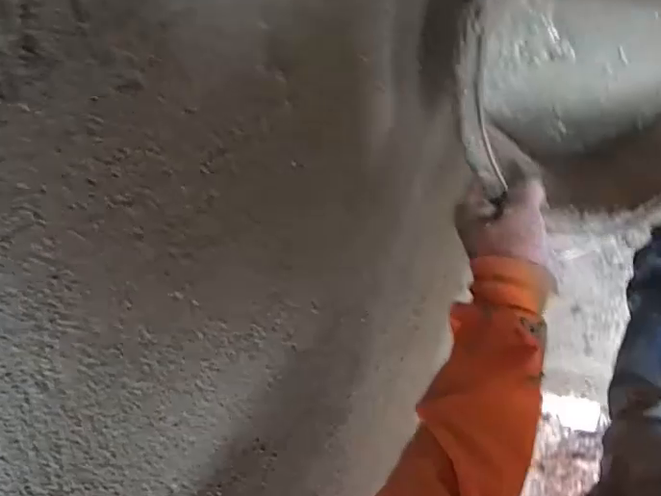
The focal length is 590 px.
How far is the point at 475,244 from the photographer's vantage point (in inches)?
16.37

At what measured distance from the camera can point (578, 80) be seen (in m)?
0.494

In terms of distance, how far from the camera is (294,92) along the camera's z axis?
0.357 metres

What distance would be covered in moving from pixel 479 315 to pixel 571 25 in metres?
0.274

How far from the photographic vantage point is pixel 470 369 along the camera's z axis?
38.6 cm

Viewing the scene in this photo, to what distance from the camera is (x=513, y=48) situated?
1.645 feet

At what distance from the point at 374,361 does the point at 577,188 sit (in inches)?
9.86

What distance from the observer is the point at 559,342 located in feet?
3.755

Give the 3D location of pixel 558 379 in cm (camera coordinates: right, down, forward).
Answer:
(51.5, 31.5, 128.6)

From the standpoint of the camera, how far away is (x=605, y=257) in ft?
2.851

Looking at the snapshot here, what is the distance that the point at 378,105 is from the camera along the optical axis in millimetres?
475

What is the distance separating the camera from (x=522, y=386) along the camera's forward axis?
37.7 centimetres

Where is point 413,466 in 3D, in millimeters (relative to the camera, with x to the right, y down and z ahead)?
(46, 142, 366)

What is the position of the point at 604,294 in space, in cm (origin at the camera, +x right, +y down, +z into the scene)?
(46.3, 8.5, 93.1)
